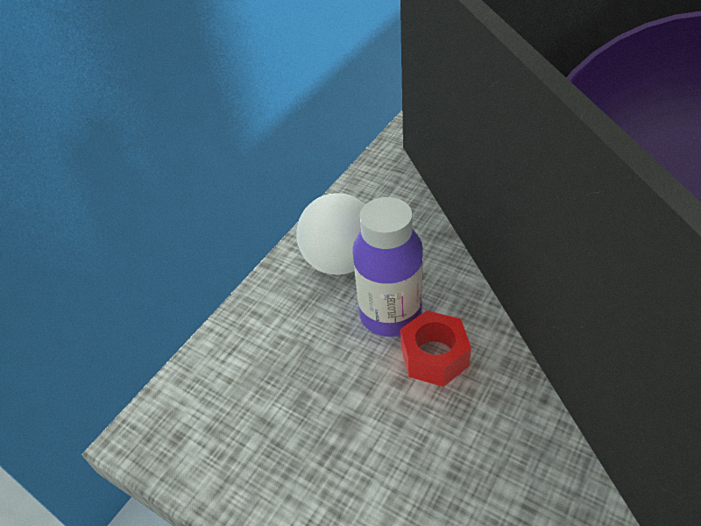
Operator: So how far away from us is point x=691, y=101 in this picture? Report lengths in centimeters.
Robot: 41.4 cm
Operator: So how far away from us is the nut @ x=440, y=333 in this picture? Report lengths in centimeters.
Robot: 39.5 cm
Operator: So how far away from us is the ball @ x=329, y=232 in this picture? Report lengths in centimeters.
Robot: 40.8 cm
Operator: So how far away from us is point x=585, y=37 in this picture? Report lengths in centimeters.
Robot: 50.6 cm
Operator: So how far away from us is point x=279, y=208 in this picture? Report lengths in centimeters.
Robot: 110.2 cm
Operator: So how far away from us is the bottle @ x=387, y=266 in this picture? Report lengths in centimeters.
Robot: 36.1 cm
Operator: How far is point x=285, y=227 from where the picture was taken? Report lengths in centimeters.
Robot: 114.3 cm
